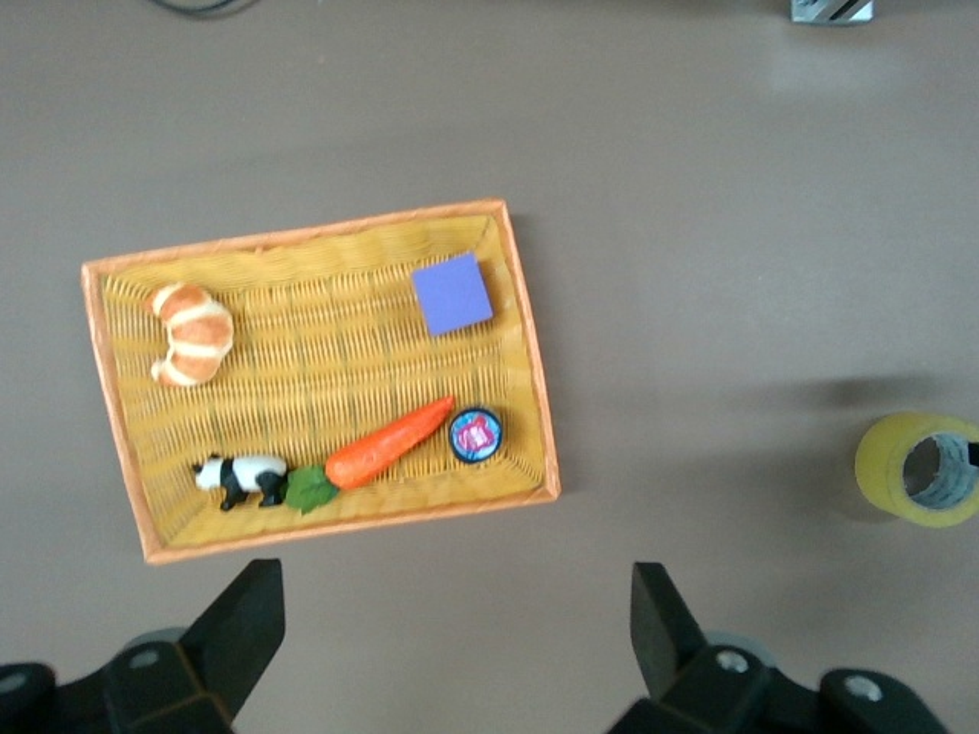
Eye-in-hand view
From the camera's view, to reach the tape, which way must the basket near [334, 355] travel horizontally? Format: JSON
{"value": "right"}

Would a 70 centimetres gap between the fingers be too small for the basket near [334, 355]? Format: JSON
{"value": false}

